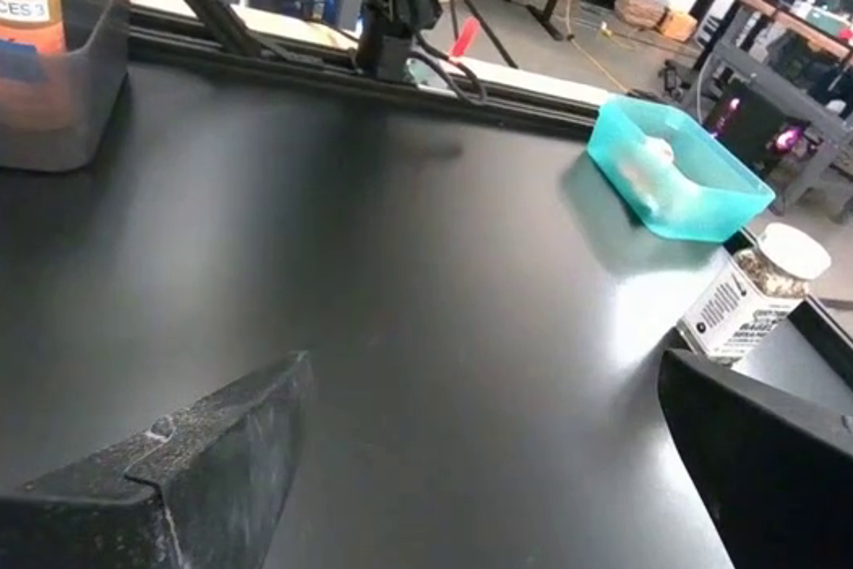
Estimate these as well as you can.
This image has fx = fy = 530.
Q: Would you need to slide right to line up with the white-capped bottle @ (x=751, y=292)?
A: yes
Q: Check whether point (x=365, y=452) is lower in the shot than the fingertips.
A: yes
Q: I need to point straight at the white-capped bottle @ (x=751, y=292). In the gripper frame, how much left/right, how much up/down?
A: 19.7 centimetres right; 7.5 centimetres down
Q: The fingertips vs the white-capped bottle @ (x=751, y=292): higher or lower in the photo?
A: lower
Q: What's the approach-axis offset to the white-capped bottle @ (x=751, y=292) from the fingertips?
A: around 24.2 centimetres
